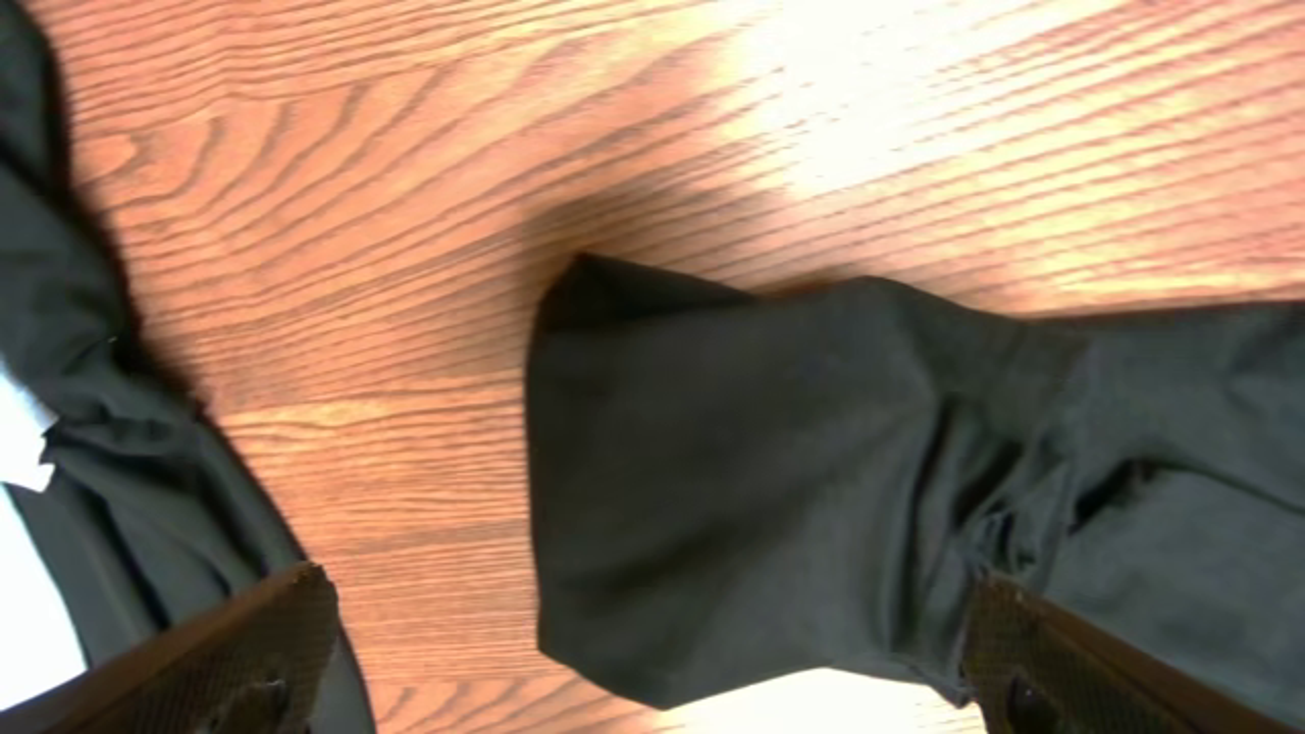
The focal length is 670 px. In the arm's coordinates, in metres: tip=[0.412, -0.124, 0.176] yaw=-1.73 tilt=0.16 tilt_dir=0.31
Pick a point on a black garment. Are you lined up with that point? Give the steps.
Black garment: pixel (853, 445)
Where the gripper would land: (685, 324)
Offset right in the picture ≈ 0.065 m
Offset up in the picture ≈ -0.042 m
Picture right, in the arm's axes = (cos(yaw), sin(yaw)) = (cos(-1.73), sin(-1.73)) = (-0.159, -0.987)
Picture up, in the arm's axes = (-sin(yaw), cos(yaw)) = (0.987, -0.159)
Move = offset right × picture right + offset up × picture up = 0.065 × (-0.159, -0.987) + (-0.042) × (0.987, -0.159) = (-0.052, -0.057) m
New position = tip + move = (0.412, -0.124) + (-0.052, -0.057) = (0.360, -0.181) m
Distance to move = √((-0.052)² + (-0.057)²) = 0.077 m
Lined up (within 0.02 m)? 0.077 ≥ 0.02, so no
